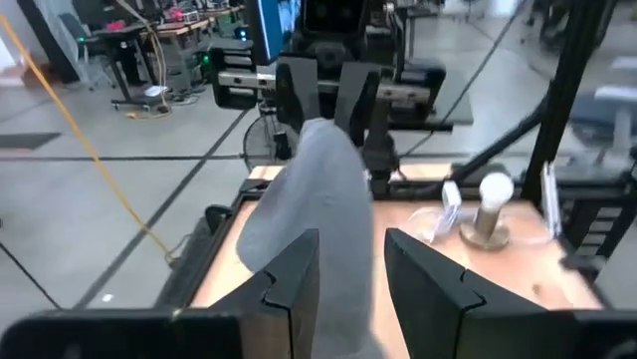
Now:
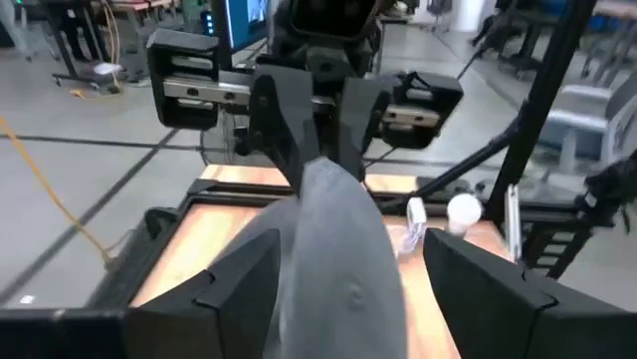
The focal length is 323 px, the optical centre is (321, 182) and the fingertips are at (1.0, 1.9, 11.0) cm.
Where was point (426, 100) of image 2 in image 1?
[420, 79]
